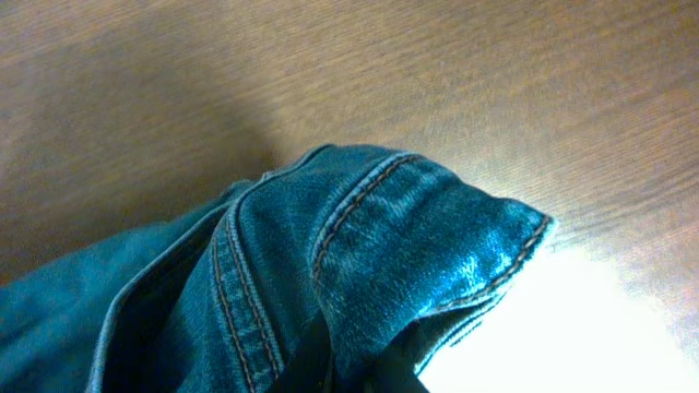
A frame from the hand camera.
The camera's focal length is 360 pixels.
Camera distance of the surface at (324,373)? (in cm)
6
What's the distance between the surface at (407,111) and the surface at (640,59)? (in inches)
7
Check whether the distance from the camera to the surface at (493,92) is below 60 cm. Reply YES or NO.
YES
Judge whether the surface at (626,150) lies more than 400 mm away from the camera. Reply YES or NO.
NO
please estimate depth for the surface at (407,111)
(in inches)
10
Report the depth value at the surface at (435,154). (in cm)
27
